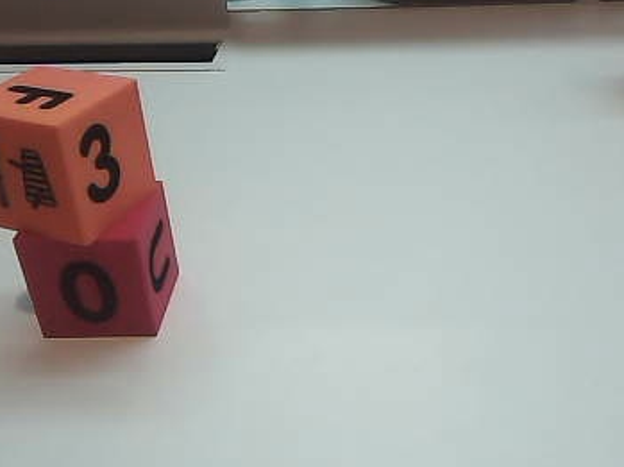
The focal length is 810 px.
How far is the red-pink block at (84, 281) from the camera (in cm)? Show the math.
Physical size ≈ 6.4 cm
Edge pixels: (31, 298), (174, 253)
Size in pixels = √((174 - 31)² + (298 - 253)²) = 150 px
Distance = focal length × physical size / size in pixels = 810 × 6.4 / 150 = 34.6 cm
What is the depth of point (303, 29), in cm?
70.1
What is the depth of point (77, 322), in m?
0.349
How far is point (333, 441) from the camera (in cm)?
29.8
